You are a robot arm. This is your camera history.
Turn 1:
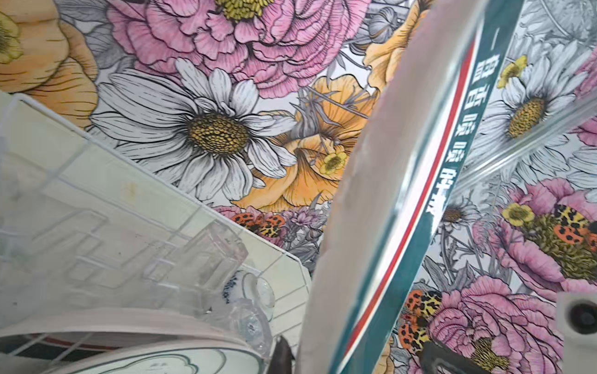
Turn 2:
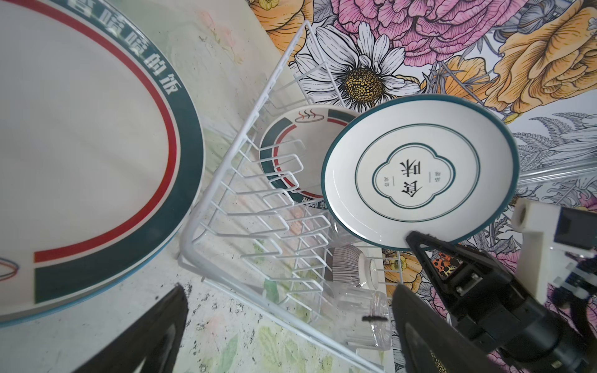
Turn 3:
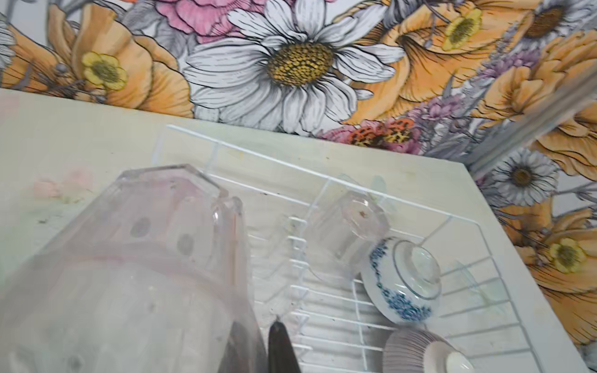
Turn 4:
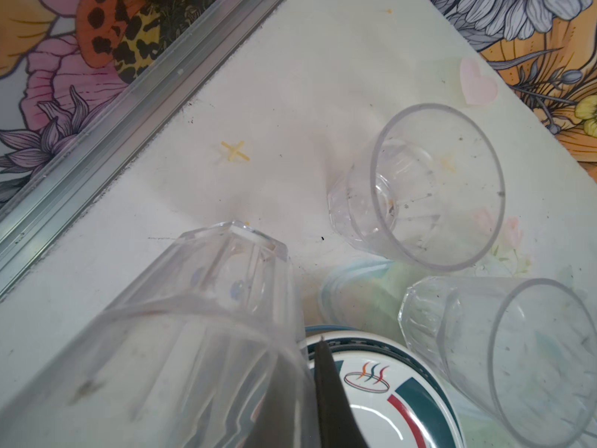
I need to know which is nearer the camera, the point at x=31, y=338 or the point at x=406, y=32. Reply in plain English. The point at x=31, y=338 is closer.
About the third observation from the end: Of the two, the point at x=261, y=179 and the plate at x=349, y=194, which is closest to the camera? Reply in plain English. Should be the plate at x=349, y=194.
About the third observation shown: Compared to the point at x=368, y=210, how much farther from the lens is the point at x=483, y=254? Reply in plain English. The gap is 250 mm.
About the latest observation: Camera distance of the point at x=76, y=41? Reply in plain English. Roughly 162 mm from the viewpoint.
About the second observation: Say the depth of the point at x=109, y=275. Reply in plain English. 128 mm, roughly.
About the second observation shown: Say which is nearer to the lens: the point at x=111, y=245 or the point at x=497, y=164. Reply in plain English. The nearer one is the point at x=111, y=245.
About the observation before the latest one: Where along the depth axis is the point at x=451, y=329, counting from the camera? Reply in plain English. 510 mm or so.
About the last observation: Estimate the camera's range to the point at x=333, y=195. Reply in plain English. Approximately 208 mm.
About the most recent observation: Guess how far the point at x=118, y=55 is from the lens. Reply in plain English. 194 mm.
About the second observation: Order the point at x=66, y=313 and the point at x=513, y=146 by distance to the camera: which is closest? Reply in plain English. The point at x=66, y=313 is in front.
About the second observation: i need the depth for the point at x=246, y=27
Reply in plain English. About 379 mm.
